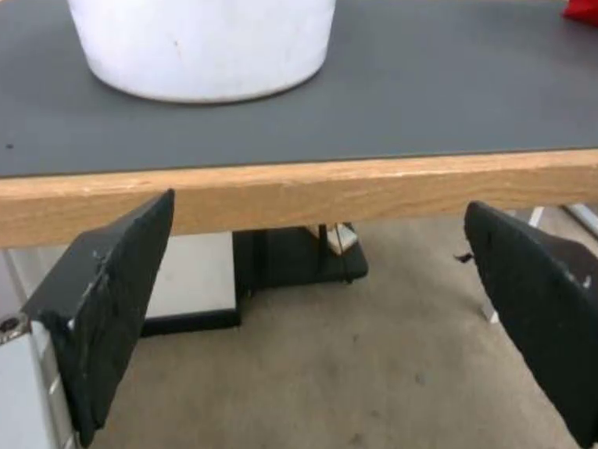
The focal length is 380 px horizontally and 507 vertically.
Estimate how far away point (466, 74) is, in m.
0.323
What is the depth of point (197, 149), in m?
0.218
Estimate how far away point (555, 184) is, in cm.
23.3
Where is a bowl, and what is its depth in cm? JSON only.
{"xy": [199, 10], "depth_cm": 21.9}
